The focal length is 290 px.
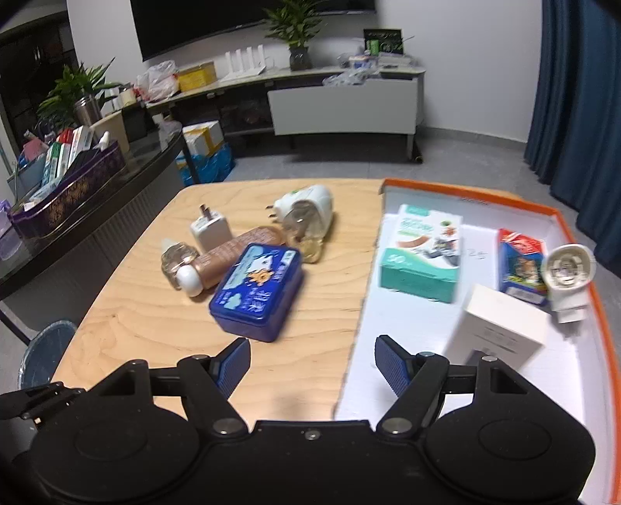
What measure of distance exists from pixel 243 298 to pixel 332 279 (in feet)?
0.30

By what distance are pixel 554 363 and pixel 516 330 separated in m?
0.12

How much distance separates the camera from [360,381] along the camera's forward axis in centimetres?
20.9

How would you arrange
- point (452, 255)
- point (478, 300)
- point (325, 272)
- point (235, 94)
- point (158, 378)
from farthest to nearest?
1. point (235, 94)
2. point (325, 272)
3. point (452, 255)
4. point (478, 300)
5. point (158, 378)

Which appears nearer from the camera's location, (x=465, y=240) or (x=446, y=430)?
(x=446, y=430)

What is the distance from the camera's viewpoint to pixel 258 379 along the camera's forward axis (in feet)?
0.72

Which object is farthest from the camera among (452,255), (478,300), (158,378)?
(452,255)

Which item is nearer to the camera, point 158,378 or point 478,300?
point 158,378

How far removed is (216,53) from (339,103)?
898mm

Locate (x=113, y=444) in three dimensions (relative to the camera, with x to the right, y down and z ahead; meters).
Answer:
(-0.042, 0.036, 0.041)

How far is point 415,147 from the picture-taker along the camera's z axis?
1.30 m

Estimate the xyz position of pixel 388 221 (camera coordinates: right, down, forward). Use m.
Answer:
(0.089, -0.062, 0.336)

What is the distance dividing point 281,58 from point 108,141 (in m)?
1.20

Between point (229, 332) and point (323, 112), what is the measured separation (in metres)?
1.08

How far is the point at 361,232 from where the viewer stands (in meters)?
0.33

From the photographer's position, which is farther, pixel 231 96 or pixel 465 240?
pixel 231 96

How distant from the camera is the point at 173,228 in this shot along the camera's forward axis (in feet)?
1.28

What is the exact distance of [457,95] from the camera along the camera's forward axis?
1222mm

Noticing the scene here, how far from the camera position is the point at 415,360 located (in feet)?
0.31

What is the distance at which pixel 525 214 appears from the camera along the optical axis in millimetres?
274

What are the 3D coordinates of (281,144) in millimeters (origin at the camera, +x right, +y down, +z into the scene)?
(-184, -723, 1509)

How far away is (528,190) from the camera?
3.446 ft

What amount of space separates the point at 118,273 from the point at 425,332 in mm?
382
